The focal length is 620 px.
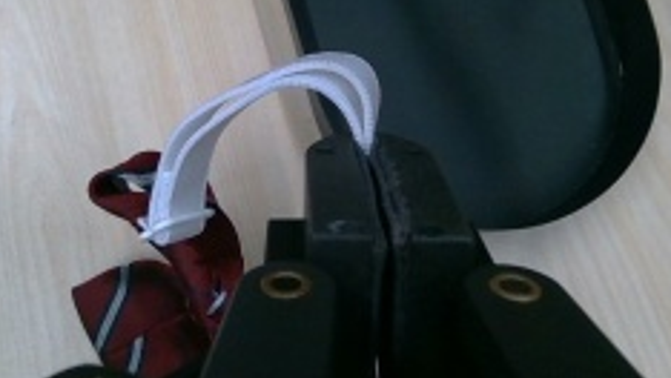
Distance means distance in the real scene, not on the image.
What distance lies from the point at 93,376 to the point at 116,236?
22.2 cm

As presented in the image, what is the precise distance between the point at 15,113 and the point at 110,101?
0.138 feet

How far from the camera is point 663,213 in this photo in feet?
0.990

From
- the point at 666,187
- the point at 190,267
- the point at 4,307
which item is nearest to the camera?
the point at 190,267

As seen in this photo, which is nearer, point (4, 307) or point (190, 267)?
point (190, 267)

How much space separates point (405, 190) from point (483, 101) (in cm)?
21.6

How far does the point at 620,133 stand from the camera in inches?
11.50

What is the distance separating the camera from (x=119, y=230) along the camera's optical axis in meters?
0.270

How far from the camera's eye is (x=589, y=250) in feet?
0.972

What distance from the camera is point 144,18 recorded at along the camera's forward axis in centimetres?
28.2

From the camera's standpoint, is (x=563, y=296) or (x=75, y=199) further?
(x=75, y=199)

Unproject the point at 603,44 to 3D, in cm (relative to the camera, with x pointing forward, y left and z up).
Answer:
(30.2, -12.9, 7.0)

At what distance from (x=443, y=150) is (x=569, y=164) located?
5.9cm

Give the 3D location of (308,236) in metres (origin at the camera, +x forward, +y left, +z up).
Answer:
(0.080, 0.004, -0.006)

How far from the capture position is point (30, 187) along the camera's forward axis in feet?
0.875

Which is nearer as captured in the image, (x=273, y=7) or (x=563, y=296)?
(x=563, y=296)

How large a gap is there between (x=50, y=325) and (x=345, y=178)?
0.708ft

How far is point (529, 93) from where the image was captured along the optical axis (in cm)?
29.6

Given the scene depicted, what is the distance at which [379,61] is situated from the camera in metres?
0.289

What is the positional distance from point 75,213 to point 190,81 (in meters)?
0.078

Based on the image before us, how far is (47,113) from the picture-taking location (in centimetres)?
27.1

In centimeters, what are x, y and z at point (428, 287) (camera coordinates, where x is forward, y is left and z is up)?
(8.0, -1.1, -1.2)

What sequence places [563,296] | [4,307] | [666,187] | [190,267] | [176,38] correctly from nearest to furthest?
[563,296]
[190,267]
[4,307]
[176,38]
[666,187]
